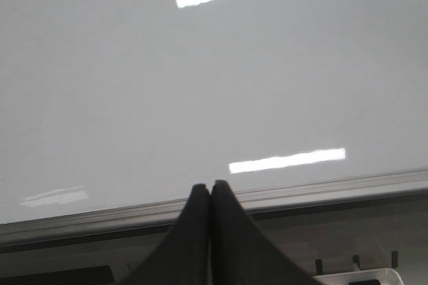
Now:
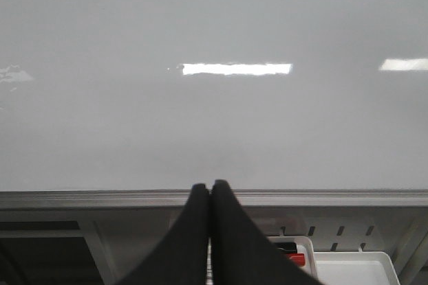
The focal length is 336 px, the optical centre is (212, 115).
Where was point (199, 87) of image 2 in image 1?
[222, 80]
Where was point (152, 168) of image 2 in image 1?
[182, 173]
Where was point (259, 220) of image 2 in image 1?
[323, 249]
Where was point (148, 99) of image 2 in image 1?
[171, 101]
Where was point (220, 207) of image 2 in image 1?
on the gripper
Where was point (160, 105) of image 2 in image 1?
[184, 104]
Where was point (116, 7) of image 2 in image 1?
[136, 21]
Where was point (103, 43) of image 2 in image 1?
[126, 55]
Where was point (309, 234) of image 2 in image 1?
[394, 265]
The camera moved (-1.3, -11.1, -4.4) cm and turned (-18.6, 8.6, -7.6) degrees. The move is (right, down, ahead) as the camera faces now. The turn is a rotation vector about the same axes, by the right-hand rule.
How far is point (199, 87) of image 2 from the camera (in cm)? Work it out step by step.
Same point in image 1: (222, 80)
Lens distortion: small
Without the rotation = (222, 80) rotated by (18.6, -8.6, 7.6) degrees = (182, -41)
Shift in y = -41 − 87 = -128 px
Pixels from centre = -41 − 115 = -156 px
Depth = (focal length × move down − pixels from centre × move ahead) / shift = (336 × (-11.1) − (-156) × (-4.4)) / (-128) = (-3729.6 − 686.4) / (-128) = -4416 / (-128) = 34.5 cm
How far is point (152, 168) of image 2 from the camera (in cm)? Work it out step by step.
Same point in image 1: (182, 173)
Lens distortion: small
Without the rotation = (182, 173) rotated by (18.6, -8.6, 7.6) degrees = (130, 55)
Shift in y = 55 − 168 = -113 px
Pixels from centre = 55 − 115 = -60 px
Depth = (focal length × move down − pixels from centre × move ahead) / shift = (336 × (-11.1) − (-60) × (-4.4)) / (-113) = (-3729.6 − 264) / (-113) = -3993.6 / (-113) = 35.3 cm
